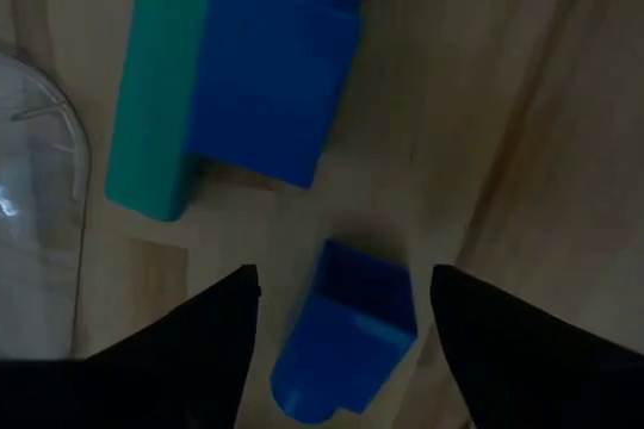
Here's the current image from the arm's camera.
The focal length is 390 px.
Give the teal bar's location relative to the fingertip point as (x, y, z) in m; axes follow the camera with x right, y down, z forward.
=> -0.051, -0.044, -0.013
